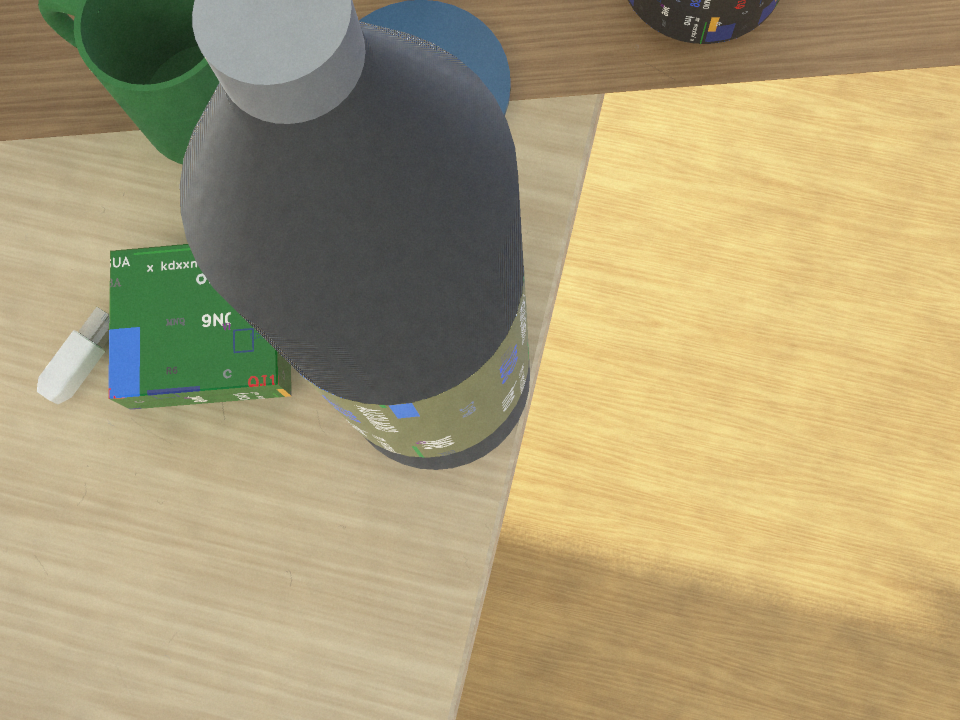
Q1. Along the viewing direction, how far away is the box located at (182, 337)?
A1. 48.3 centimetres

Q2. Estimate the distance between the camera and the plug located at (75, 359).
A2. 49.7 centimetres

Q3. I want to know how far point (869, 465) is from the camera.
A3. 132.1 centimetres

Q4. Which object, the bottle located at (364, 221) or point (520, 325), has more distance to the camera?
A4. Point (520, 325)

